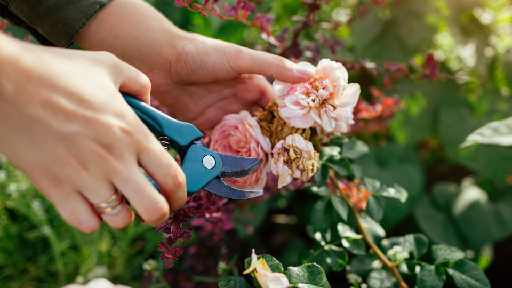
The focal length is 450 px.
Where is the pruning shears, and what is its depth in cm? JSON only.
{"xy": [196, 154], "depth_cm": 35.7}
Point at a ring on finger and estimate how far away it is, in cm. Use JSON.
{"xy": [110, 205], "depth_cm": 30.0}
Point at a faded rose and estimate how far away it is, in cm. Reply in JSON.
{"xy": [319, 99], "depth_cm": 36.4}
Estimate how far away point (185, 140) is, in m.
0.356
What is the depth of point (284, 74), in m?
0.385
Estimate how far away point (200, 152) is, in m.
0.359
